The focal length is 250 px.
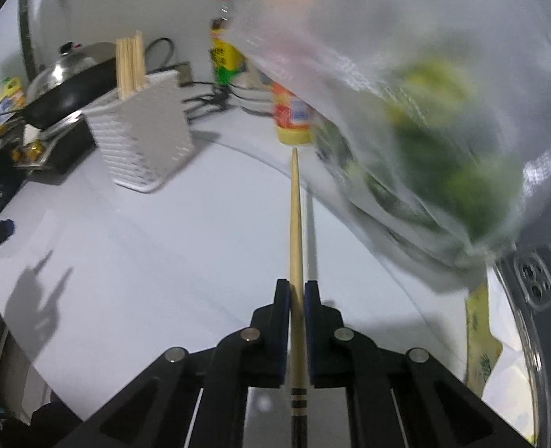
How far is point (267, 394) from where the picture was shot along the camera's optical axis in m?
0.124

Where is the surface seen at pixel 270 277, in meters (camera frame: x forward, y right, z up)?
(0.181, -0.004, -0.040)

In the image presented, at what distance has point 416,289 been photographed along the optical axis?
158 millimetres

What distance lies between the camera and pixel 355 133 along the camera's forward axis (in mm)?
97

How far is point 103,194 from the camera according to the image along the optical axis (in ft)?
0.906

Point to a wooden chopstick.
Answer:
(294, 214)

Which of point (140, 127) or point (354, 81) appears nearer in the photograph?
point (354, 81)

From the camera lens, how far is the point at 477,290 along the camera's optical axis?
0.124m

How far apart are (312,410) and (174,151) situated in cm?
28.8

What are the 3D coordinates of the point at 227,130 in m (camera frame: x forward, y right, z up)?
(0.350, -0.076, 0.143)

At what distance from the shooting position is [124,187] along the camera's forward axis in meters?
0.278

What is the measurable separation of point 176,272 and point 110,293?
0.072 m

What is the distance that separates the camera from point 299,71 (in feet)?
0.326

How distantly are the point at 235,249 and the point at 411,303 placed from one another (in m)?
0.146

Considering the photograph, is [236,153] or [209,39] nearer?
[236,153]

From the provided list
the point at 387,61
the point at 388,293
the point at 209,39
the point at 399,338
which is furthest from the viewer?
the point at 209,39

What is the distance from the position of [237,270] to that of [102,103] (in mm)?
273

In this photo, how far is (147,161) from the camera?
235 millimetres
